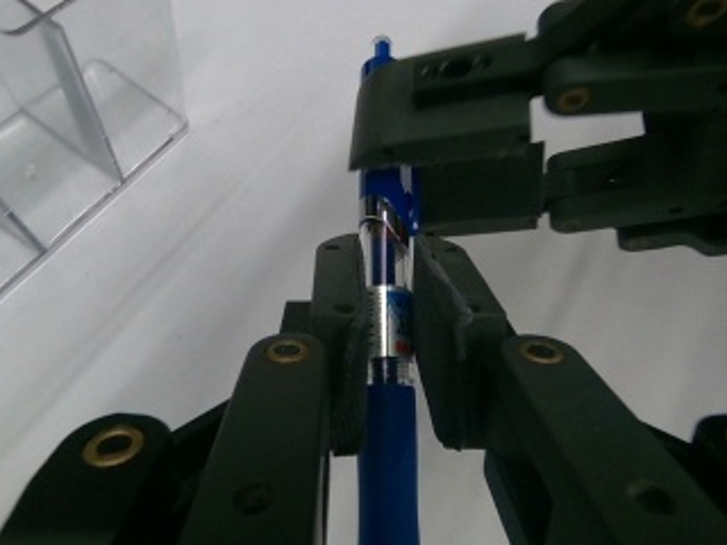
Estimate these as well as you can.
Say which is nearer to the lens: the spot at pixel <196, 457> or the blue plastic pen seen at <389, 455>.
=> The spot at pixel <196, 457>.
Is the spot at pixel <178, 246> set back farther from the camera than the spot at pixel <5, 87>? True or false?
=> True.
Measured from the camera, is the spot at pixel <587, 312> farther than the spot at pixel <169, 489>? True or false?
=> True.
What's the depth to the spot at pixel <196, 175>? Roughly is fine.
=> 21 cm.
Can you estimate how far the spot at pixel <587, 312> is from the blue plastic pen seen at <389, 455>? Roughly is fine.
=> 17 cm.
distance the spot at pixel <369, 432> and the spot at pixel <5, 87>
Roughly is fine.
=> 13 cm.
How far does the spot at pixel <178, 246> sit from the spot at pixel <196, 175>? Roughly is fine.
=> 3 cm.
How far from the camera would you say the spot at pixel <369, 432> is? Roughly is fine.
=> 9 cm.
